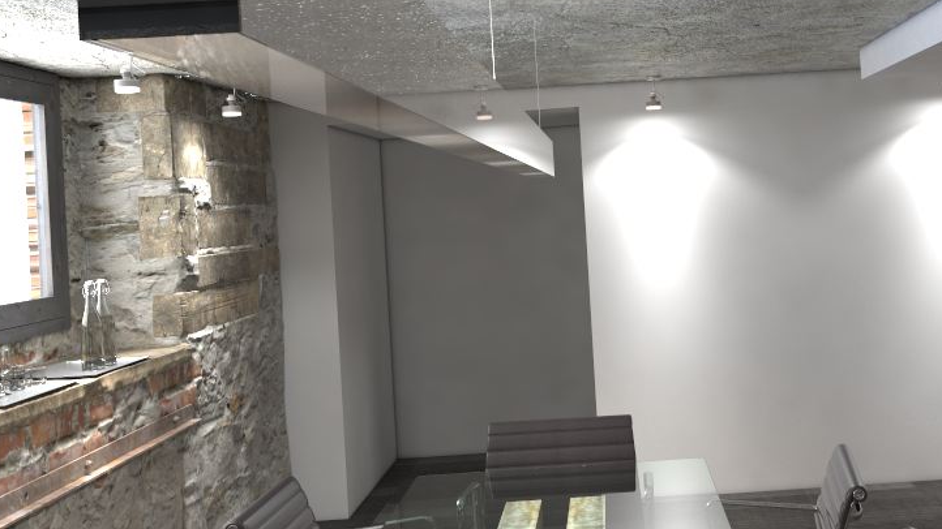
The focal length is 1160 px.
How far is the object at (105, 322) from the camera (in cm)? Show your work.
Edges: (101, 278), (110, 365)
Real size ≈ 30.1 cm
Apparent size = √((110 − 101)² + (365 − 278)²) = 87 px
Depth = focal length × real size / apparent size = 1160 × 30.1 / 87 = 401.3 cm
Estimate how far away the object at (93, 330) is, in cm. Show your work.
Edges: (92, 280), (92, 370)
Real size ≈ 30.4 cm
Apparent size = 370 − 280 = 90 px
Depth = focal length × real size / apparent size = 1160 × 30.4 / 90 = 391.8 cm
